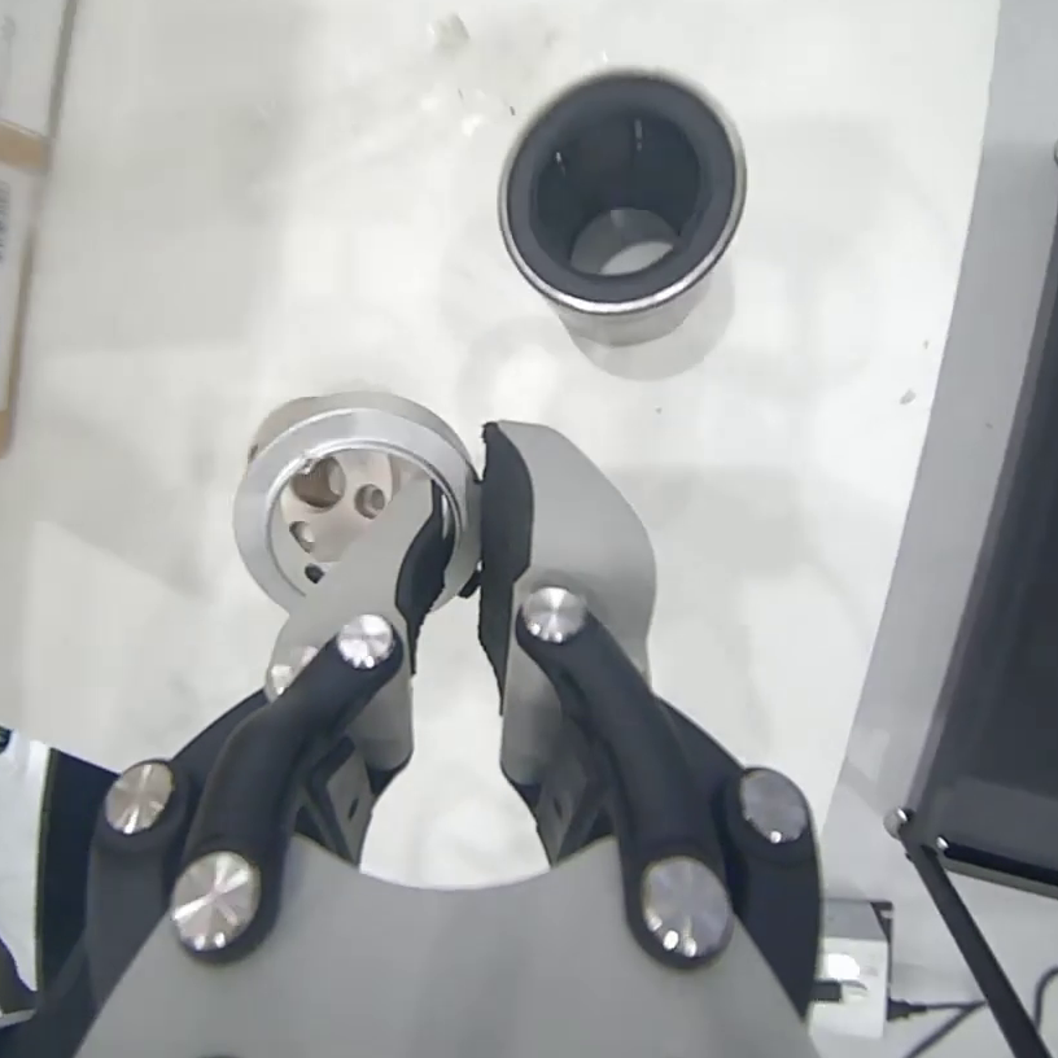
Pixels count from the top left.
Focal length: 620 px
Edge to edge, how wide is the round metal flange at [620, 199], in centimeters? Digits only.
5.0
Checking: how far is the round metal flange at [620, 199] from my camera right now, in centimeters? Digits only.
17.2
